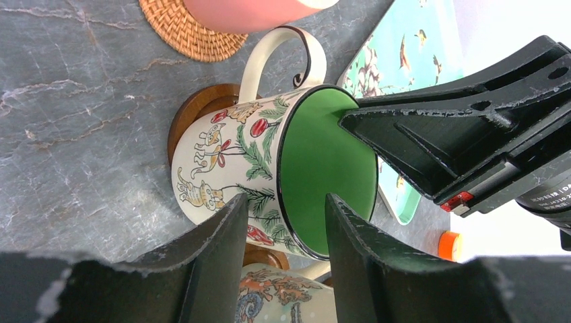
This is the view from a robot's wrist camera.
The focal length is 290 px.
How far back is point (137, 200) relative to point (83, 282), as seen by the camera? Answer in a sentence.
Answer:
It's 17.4 centimetres deeper.
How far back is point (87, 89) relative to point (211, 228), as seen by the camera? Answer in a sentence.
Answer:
It's 8.7 centimetres deeper.
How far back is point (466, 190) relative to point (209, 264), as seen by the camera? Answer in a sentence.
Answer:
It's 10.1 centimetres deeper.
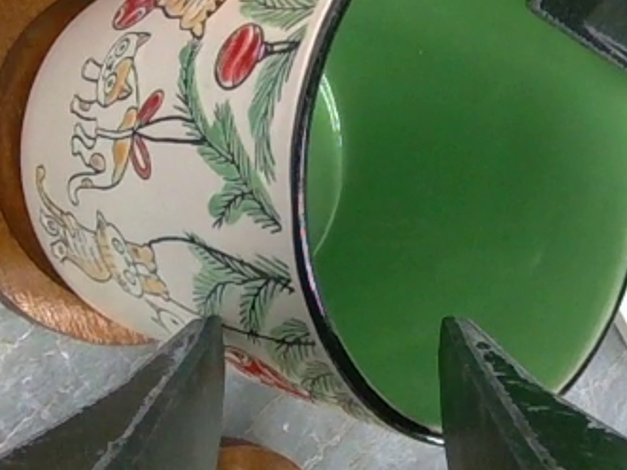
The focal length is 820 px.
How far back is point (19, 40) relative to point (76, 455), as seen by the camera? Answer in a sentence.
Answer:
It's 11.5 centimetres deeper.
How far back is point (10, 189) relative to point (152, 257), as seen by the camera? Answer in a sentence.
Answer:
It's 4.5 centimetres deeper.
